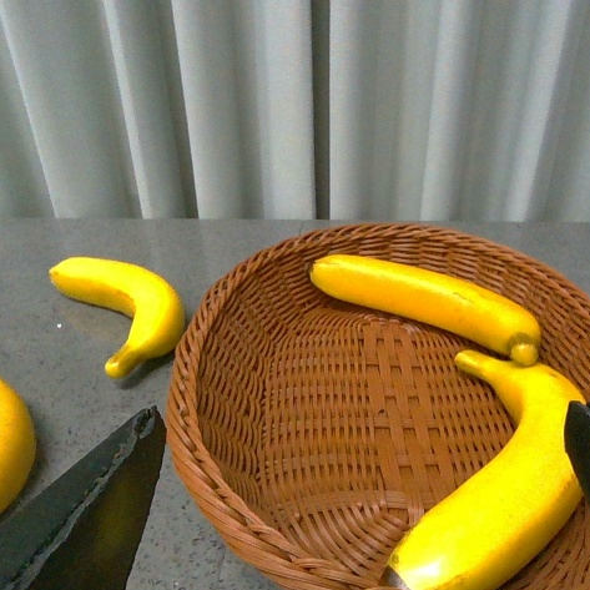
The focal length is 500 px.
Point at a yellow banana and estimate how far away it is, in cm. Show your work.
Location: (447, 302)
Edges: (318, 259), (539, 339)
Apparent span = √((539 − 318)² + (339 − 259)²) = 235 px
Actual span ≈ 18.0 cm
Depth = focal length × actual span ÷ apparent span = 500 × 18.0 ÷ 235 = 38.3 cm
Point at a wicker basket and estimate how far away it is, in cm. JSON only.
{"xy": [324, 417], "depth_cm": 31.4}
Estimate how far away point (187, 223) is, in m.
0.639
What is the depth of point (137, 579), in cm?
23.8
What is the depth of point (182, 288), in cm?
49.0
